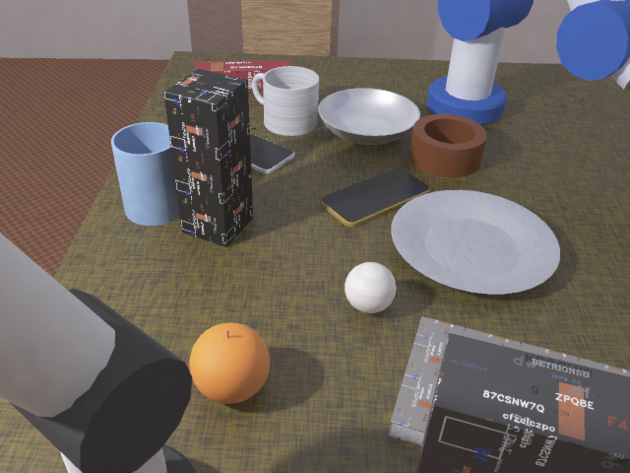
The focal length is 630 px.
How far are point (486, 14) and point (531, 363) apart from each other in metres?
0.68

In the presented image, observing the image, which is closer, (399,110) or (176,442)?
(176,442)

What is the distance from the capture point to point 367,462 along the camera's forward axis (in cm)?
56.4

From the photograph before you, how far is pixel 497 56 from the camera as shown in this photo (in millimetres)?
1027

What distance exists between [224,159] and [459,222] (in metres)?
0.33

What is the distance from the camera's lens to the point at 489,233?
0.82 metres

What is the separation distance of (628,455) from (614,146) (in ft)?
2.57

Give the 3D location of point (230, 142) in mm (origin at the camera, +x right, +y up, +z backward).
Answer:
(-97, 109, -722)

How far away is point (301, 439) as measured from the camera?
58.0 centimetres

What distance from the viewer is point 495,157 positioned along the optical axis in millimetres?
983

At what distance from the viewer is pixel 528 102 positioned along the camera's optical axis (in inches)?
44.59

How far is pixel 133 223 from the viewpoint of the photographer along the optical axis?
82.6 cm

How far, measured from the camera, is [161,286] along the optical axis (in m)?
0.73

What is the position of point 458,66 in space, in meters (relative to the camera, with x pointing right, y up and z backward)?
(0.235, 0.279, -1.035)

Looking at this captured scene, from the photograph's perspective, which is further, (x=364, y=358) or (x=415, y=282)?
(x=415, y=282)

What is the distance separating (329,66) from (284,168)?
0.38 meters
